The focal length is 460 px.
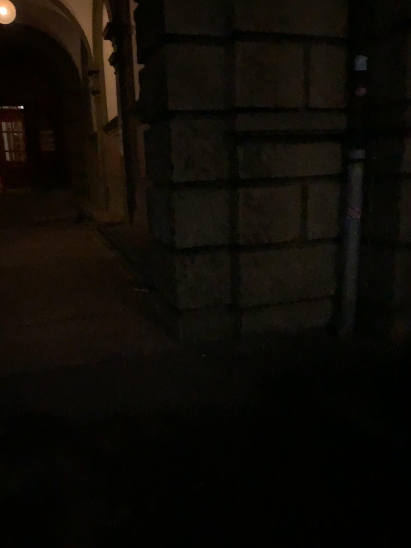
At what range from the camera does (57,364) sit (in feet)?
11.3

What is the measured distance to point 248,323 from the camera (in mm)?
3760

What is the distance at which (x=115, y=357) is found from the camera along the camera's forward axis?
3535 mm

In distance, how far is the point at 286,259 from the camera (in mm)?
3713

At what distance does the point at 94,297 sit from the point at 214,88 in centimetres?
258

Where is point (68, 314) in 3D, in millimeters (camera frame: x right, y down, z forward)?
(-1318, 452, 4430)

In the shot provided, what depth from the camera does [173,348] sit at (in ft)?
11.9

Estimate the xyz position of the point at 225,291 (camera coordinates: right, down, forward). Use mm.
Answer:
(163, 187, 3697)

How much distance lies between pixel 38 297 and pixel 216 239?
91.2 inches

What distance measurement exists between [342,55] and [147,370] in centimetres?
277

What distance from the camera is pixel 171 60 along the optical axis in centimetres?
326

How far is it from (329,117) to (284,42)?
2.14 ft

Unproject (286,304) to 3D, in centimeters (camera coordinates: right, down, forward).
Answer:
(69, 30, 381)

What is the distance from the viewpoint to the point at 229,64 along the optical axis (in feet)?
10.8

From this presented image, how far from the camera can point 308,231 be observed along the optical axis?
3709 mm

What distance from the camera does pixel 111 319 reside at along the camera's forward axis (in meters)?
4.34
